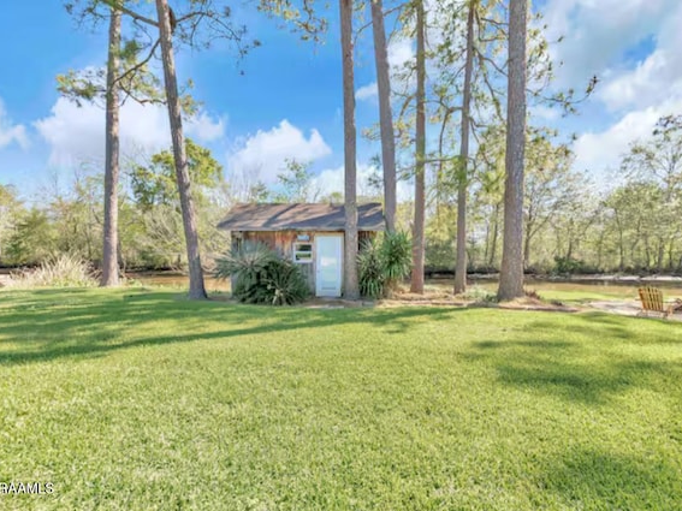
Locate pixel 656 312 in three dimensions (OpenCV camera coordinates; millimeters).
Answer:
(6904, 1243, 6900)

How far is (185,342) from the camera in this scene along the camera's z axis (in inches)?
164

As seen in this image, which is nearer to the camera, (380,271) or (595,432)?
(595,432)

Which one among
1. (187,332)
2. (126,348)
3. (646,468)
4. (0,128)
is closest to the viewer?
(646,468)

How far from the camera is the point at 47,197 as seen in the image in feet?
77.4

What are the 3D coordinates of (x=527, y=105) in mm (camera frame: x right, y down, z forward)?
(5043, -4076, 8448)

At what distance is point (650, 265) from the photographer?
974 inches

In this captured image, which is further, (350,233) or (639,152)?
(639,152)

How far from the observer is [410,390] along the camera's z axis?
287 centimetres

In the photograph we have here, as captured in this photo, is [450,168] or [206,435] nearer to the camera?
[206,435]

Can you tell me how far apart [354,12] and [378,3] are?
1.63 m

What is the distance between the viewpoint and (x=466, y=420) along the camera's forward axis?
2394 mm

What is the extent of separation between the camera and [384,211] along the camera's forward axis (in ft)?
32.4

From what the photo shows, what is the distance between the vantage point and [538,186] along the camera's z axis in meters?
23.5

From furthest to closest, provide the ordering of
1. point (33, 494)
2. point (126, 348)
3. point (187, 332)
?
1. point (187, 332)
2. point (126, 348)
3. point (33, 494)

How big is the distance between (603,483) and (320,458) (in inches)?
65.1

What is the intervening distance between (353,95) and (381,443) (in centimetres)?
815

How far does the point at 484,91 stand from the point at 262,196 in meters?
15.2

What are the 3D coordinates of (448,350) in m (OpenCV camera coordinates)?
(1.36, 1.22, 3.96)

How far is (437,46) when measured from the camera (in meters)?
9.42

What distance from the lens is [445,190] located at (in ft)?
32.0

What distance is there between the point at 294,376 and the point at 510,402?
200cm

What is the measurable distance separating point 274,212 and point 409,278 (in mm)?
5330
